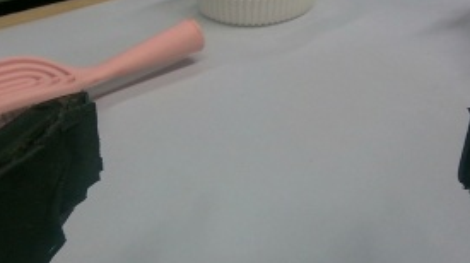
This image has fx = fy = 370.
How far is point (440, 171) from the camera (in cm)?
22.6
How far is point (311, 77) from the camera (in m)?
0.32
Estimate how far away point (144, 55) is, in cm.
29.4
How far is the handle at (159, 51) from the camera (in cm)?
30.3
